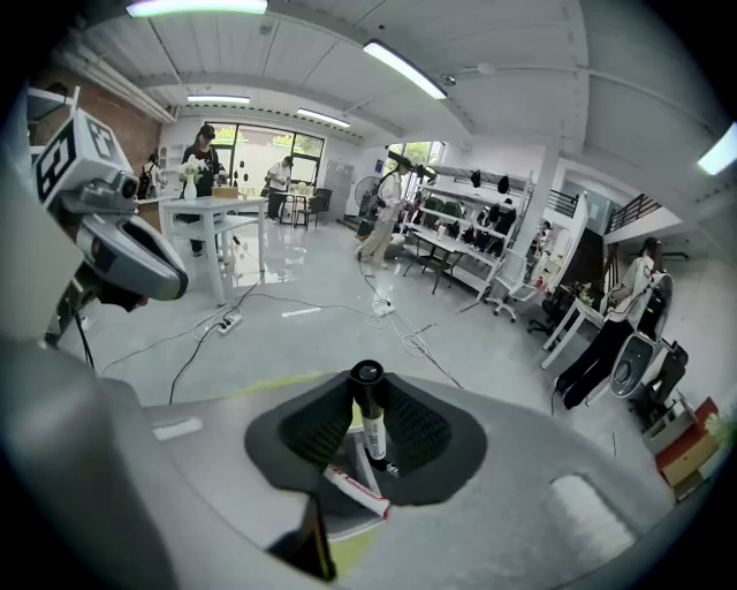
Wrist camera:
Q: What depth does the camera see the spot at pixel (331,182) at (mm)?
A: That's 4455 millimetres.
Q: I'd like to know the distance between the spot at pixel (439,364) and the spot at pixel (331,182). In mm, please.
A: Looks like 5152 millimetres.
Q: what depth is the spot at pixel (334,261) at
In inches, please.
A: Maybe 95.7 inches.
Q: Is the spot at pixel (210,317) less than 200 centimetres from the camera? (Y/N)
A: Y
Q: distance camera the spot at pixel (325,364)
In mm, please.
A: Depth: 980 millimetres.
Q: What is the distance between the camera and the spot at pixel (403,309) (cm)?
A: 173.0 centimetres from the camera.
